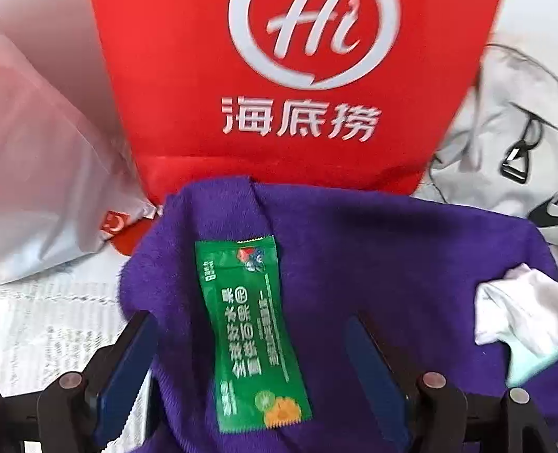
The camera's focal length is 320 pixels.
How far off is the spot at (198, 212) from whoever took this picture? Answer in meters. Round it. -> ~0.21 m.
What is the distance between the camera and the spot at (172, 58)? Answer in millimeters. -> ~146 mm.
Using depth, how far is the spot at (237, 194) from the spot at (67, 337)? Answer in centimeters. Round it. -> ~16 cm.
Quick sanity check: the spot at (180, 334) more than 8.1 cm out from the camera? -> Yep.
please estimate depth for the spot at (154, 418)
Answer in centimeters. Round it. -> ~13 cm.
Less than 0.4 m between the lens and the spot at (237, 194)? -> Yep.
